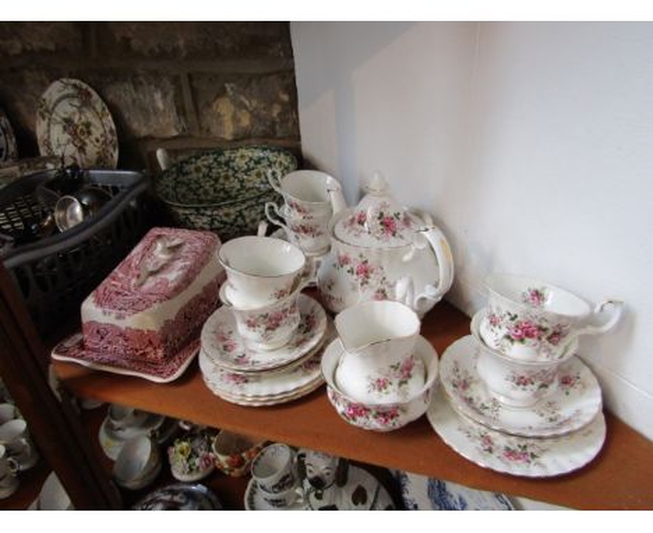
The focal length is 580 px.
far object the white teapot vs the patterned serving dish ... patterned serving dish
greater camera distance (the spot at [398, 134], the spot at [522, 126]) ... spot at [398, 134]
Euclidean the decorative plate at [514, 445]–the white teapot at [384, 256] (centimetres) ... 22.6
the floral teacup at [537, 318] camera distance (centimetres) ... 52.3
